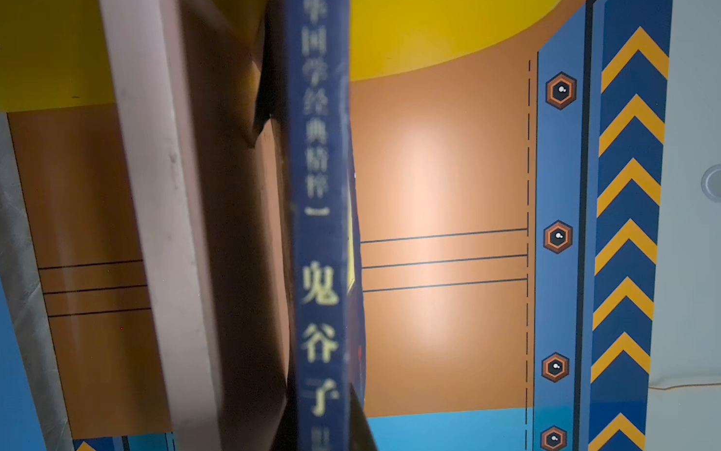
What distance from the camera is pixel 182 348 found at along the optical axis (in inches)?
3.00

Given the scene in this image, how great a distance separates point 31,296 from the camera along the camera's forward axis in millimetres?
426

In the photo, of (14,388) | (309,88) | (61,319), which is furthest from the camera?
(61,319)

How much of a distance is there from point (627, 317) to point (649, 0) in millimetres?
427

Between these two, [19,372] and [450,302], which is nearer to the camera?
[19,372]

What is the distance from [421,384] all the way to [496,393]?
0.123 metres

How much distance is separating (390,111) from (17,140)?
21.59 inches

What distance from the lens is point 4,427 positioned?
25.6 centimetres

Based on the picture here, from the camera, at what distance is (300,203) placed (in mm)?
52

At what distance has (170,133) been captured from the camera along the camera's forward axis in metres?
0.067

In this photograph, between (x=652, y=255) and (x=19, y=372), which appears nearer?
(x=19, y=372)

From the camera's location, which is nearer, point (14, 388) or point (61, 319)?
point (14, 388)

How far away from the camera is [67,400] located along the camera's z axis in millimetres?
491

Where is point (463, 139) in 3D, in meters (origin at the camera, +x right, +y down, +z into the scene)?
(0.145, -0.118, 0.494)

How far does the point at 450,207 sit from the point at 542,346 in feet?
0.851

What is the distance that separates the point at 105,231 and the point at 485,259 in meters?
0.580

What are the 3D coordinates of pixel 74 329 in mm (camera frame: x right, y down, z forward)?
(-453, 153, 474)

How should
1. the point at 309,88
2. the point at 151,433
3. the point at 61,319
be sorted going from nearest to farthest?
the point at 309,88 → the point at 61,319 → the point at 151,433

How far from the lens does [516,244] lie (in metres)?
0.530

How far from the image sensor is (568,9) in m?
0.480

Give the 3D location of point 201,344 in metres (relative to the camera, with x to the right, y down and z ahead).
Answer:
(-0.039, 0.027, 0.077)

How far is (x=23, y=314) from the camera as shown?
1.346ft

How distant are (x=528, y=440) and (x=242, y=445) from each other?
0.640 metres
